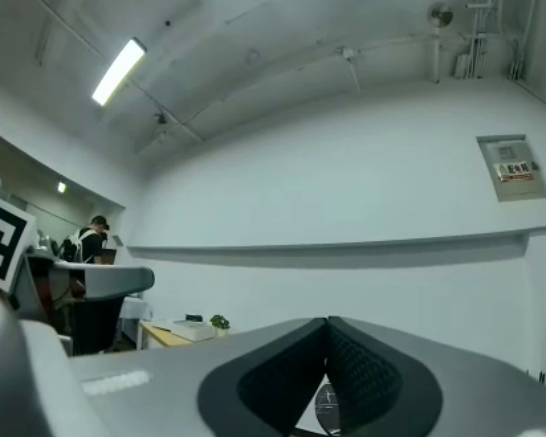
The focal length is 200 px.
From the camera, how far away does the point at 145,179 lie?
3811 mm

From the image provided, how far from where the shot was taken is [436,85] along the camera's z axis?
3.894ft

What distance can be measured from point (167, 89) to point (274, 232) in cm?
240.4

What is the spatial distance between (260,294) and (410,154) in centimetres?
158.1

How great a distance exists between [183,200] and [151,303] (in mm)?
1448

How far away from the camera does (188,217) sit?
7.659 feet

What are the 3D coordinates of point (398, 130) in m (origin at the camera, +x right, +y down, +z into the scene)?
(0.925, -0.694, 1.256)

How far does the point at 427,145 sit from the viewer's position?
108.6cm

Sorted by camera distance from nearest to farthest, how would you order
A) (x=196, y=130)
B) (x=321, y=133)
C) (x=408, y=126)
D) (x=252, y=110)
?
(x=408, y=126), (x=321, y=133), (x=252, y=110), (x=196, y=130)

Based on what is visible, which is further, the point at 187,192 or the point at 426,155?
the point at 187,192

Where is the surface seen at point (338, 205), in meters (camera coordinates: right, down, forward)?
(0.446, -0.088, 1.320)

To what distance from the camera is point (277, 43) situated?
161.3cm

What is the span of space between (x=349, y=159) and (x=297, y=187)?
46.3 centimetres

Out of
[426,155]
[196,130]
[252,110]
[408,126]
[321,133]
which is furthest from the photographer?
[196,130]

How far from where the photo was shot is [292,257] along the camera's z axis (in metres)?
1.564

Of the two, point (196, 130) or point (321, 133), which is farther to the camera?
point (196, 130)

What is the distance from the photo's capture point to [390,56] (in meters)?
1.257

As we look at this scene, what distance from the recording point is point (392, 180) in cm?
115.4

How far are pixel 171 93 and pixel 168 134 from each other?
2.427ft

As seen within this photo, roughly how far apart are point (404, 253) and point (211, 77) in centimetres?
266.8

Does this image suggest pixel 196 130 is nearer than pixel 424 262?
No

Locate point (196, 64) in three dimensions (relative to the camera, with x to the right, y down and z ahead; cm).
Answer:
(-94.4, -171.2, 196.7)

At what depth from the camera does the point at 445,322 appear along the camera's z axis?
2.633 ft
